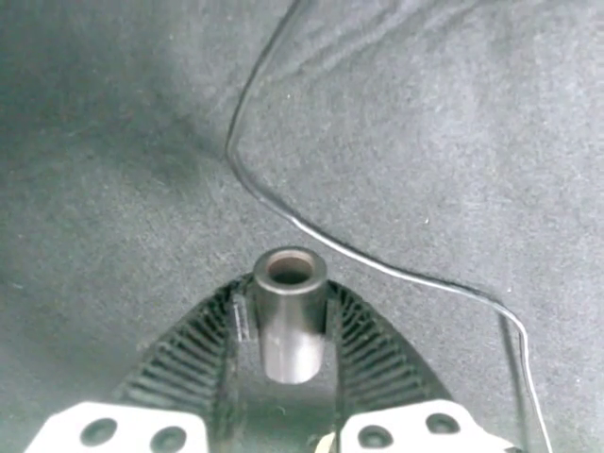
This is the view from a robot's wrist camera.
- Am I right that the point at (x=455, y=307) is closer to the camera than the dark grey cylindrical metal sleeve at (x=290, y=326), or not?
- No.
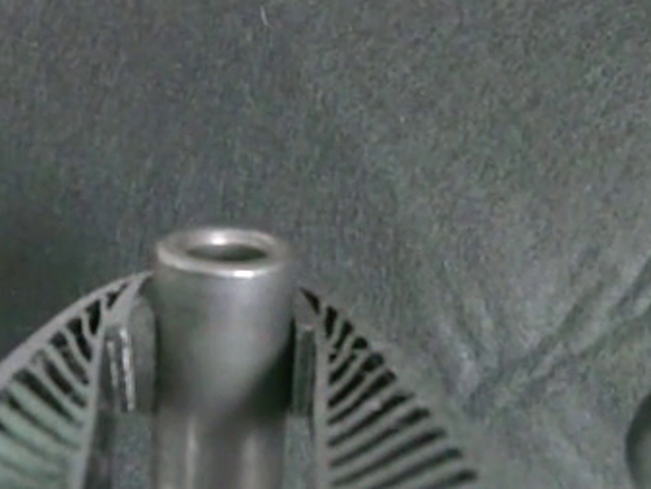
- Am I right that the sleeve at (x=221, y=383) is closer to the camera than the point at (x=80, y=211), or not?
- Yes.
